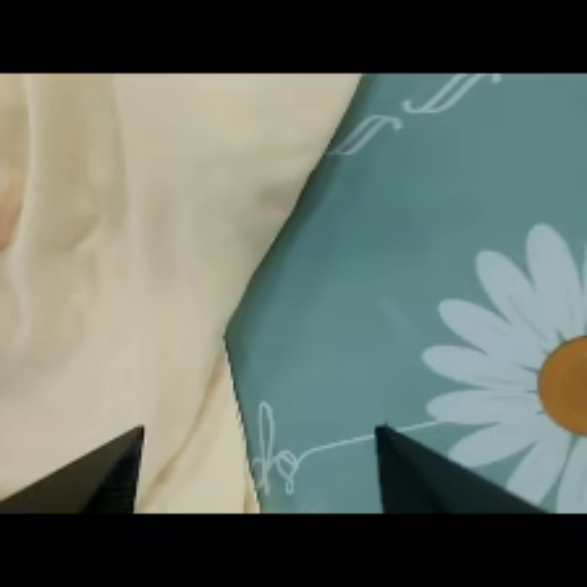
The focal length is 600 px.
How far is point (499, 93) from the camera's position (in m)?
0.206

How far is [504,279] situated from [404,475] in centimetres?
9.0

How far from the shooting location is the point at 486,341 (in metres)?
0.225

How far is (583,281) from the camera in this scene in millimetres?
206

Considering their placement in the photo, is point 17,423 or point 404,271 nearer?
point 404,271

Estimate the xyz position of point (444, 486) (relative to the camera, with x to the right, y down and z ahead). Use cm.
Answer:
(4.7, 3.9, 14.8)

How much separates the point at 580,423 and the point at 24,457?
273mm

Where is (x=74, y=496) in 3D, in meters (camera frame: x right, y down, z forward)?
(-0.042, 0.040, 0.141)

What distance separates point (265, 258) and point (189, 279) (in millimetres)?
39

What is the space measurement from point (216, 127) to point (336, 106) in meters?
0.053

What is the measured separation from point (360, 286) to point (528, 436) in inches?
3.32

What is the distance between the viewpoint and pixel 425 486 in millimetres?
155

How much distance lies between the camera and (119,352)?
308mm

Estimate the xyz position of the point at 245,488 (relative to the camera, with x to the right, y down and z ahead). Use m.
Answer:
(-0.005, 0.077, 0.284)

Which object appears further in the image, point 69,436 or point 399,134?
point 69,436

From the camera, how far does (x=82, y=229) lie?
29.9 centimetres

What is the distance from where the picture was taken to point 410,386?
24.1 cm

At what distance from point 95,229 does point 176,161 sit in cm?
6.1

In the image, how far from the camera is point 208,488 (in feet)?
0.950

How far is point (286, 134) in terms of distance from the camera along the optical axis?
0.238m
